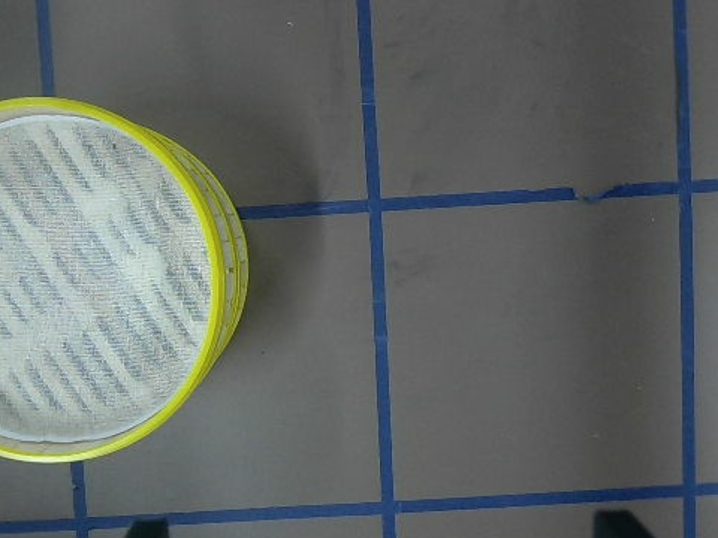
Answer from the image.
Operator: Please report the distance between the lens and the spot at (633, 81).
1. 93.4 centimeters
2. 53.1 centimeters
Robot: 2
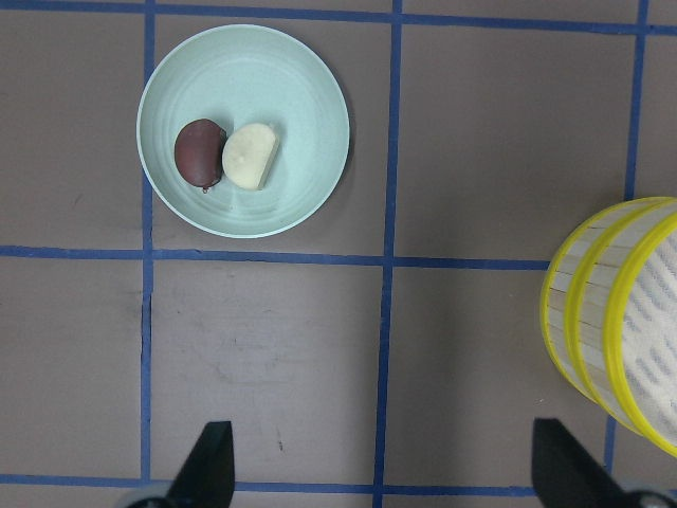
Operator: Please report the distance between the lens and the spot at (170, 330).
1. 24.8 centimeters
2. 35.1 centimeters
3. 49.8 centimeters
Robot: 3
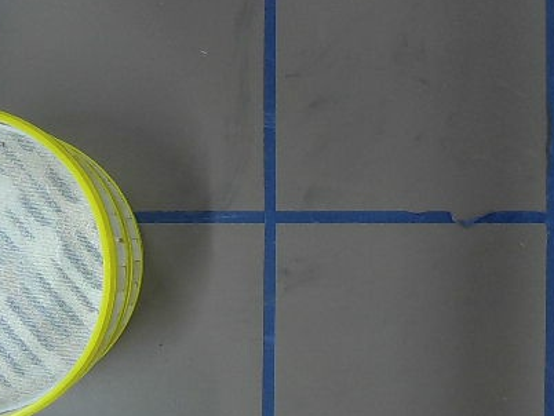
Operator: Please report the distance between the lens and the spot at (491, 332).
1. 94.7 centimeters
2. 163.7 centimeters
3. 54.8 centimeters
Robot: 3
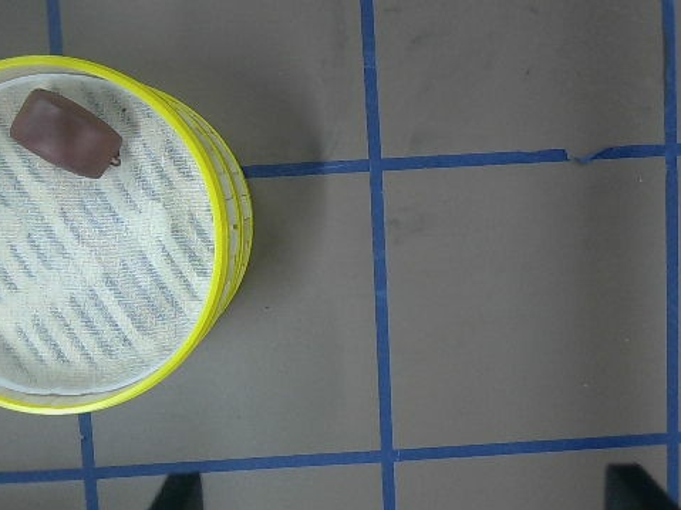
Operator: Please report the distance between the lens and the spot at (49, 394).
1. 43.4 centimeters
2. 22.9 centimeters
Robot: 1
